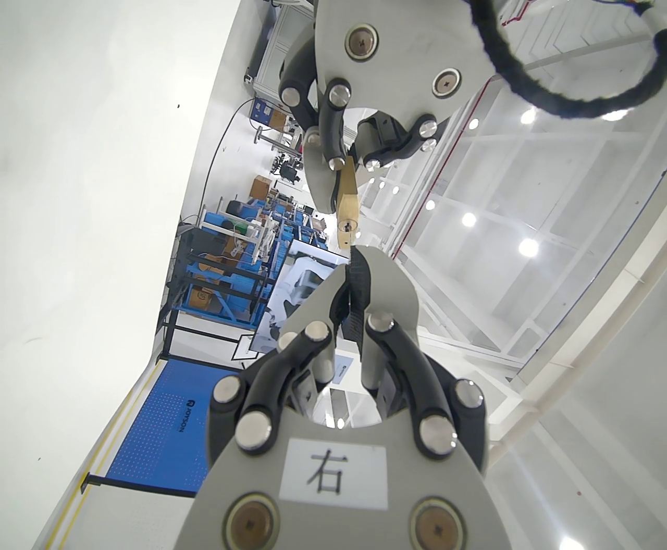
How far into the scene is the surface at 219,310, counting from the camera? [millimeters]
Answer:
I'd estimate 2943 mm.
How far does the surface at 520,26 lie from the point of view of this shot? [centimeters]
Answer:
Roughly 480.2 cm from the viewpoint.
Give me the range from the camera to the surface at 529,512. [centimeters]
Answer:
Roughly 369.7 cm from the viewpoint.
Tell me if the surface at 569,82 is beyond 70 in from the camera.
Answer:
yes
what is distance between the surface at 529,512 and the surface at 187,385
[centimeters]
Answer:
I get 565.7 cm.
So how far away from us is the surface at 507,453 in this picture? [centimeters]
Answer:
About 422.0 cm from the camera.
